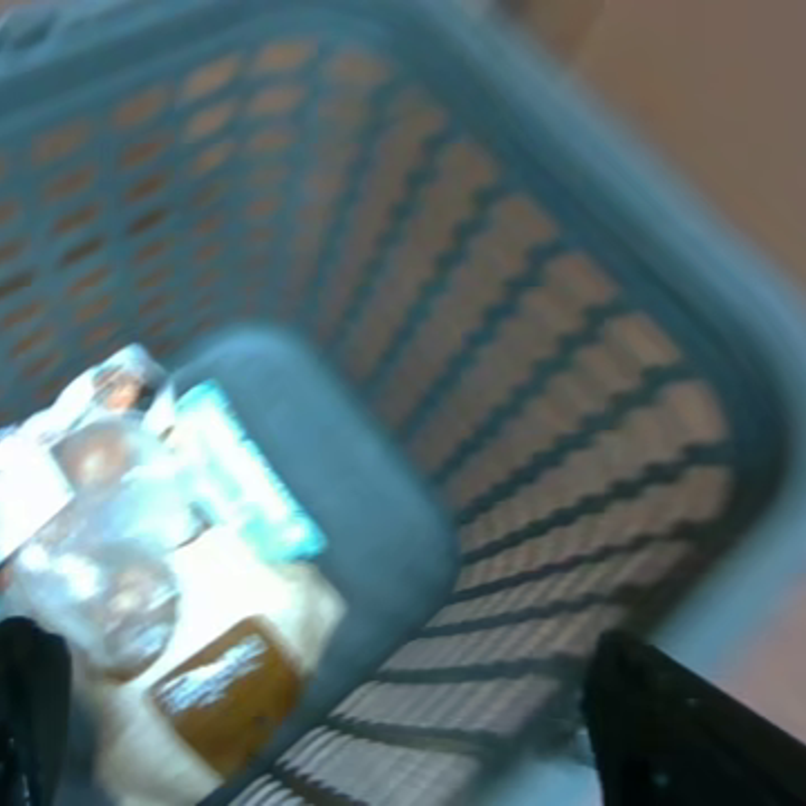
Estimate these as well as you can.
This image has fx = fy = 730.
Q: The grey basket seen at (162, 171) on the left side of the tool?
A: Yes
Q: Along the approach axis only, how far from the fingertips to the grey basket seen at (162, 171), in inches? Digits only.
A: 10.7
